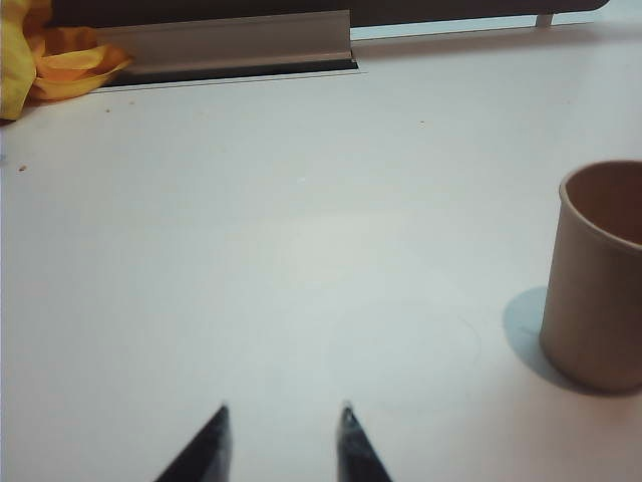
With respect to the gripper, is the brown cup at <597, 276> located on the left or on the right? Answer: Right.
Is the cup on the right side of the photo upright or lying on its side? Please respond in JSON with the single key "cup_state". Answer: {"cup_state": "upright"}
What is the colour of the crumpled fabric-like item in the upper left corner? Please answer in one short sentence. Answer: The crumpled item is yellow-orange.
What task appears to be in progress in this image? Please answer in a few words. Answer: Possibly tabletop object manipulation
